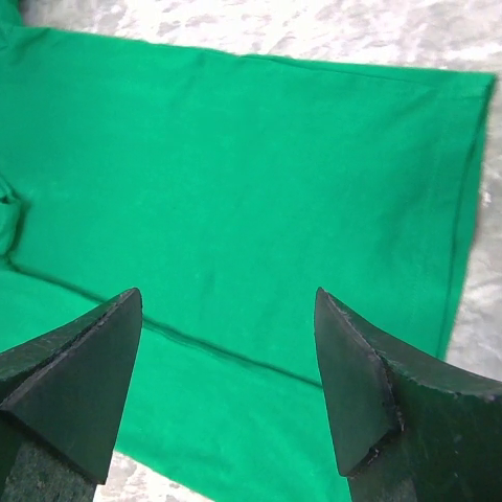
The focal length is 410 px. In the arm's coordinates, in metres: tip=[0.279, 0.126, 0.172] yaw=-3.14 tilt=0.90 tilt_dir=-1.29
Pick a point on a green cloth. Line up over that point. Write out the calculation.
Green cloth: pixel (80, 167)
Spot straight below the gripper: (308, 270)
Offset right in the image ≈ -0.201 m
Offset up in the image ≈ 0.085 m
Image right, in the arm's axes = (cos(yaw), sin(yaw)) = (cos(-3.14), sin(-3.14)) = (-1.000, -0.002)
Image up, in the arm's axes = (-sin(yaw), cos(yaw)) = (0.002, -1.000)
Move = offset right × image right + offset up × image up = -0.201 × (-1.000, -0.002) + 0.085 × (0.002, -1.000) = (0.201, -0.085) m
Target = tip + move = (0.279, 0.126) + (0.201, -0.085) = (0.480, 0.041) m
Distance to move = √(0.201² + (-0.085)²) = 0.218 m
Lined up already (within 0.02 m)? 0.218 ≥ 0.02, so no
